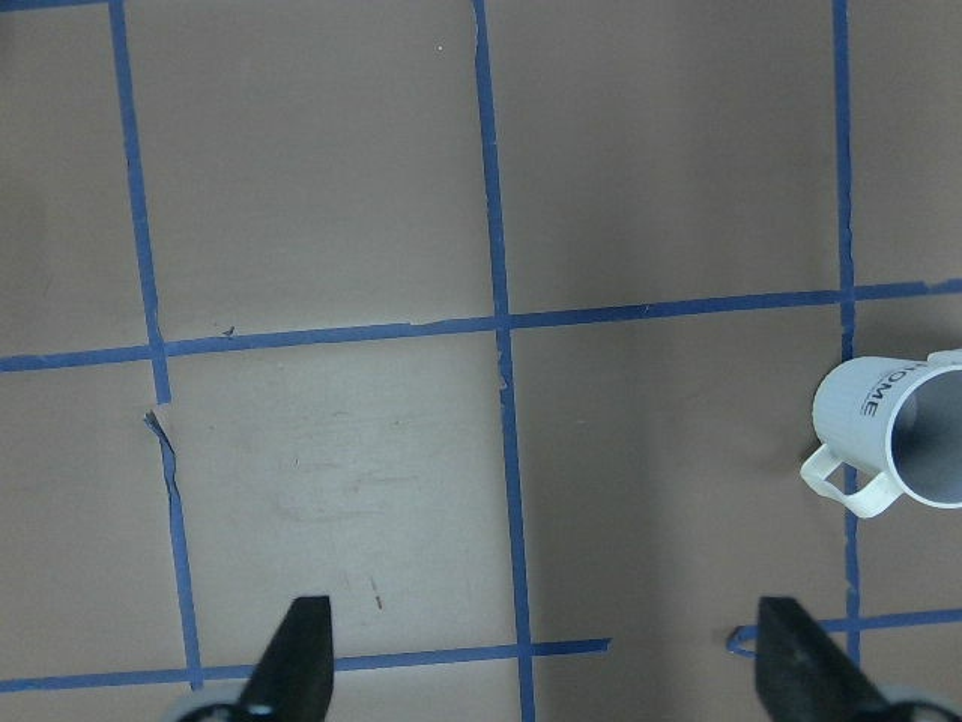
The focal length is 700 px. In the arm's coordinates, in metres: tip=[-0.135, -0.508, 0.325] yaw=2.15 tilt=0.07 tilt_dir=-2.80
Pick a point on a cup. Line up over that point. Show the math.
Cup: pixel (887, 414)
Spot straight below the gripper: (499, 423)
Offset right in the image ≈ 0.218 m
Offset up in the image ≈ 0.012 m
Image right, in the arm's axes = (cos(yaw), sin(yaw)) = (cos(2.15), sin(2.15)) = (-0.547, 0.837)
Image up, in the arm's axes = (-sin(yaw), cos(yaw)) = (-0.837, -0.547)
Move = offset right * image right + offset up * image up = 0.218 * (-0.547, 0.837) + 0.012 * (-0.837, -0.547) = (-0.129, 0.176) m
Goal = tip + move = (-0.135, -0.508) + (-0.129, 0.176) = (-0.264, -0.332) m
Length of the move = sqrt((-0.129)^2 + 0.176^2) = 0.218 m
Lined up before the move (within 0.02 m)? 0.218 >= 0.02, so no
